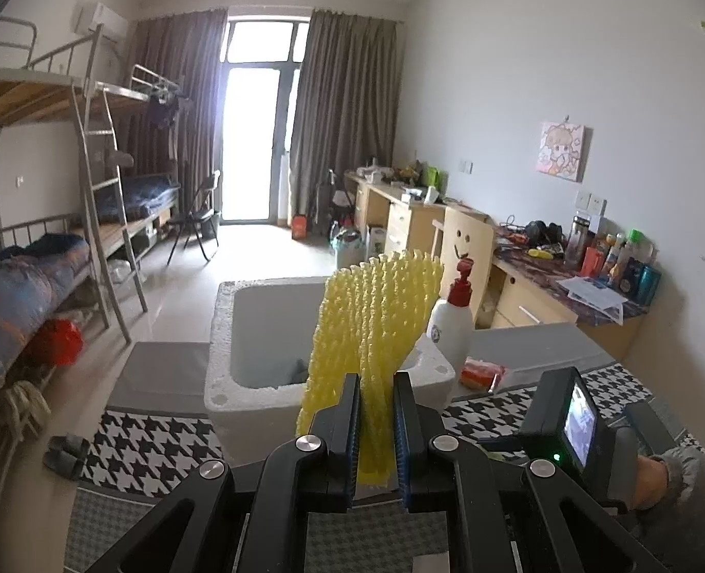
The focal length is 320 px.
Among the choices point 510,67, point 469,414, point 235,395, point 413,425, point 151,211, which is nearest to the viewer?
point 413,425

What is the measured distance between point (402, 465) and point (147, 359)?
47.1 centimetres

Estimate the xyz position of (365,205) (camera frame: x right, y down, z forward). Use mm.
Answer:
(105, -698, 2663)

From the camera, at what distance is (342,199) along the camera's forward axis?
306.5cm

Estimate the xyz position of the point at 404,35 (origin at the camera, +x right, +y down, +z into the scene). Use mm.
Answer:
(561, -3047, 2898)

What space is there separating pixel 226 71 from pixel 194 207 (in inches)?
67.02

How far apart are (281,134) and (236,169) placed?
2.199ft

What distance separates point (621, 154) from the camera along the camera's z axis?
90.0cm

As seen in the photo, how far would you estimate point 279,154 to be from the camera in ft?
11.321

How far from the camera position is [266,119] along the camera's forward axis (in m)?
3.243

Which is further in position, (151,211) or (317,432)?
(151,211)

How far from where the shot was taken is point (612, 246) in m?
0.963

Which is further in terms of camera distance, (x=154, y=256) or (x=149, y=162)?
(x=149, y=162)

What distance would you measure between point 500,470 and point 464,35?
2902 millimetres

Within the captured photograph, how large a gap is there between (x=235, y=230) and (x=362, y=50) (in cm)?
259.5

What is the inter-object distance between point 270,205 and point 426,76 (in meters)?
2.294

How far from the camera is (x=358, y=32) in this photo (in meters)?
2.824

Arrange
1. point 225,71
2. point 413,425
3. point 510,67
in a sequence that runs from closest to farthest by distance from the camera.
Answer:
point 413,425 → point 510,67 → point 225,71

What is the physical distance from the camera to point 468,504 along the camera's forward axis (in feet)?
0.163

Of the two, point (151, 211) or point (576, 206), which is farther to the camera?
point (151, 211)

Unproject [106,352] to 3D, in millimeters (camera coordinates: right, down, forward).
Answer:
(-1396, 347, 1349)

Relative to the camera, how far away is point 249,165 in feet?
11.234

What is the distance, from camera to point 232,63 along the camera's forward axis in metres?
2.815
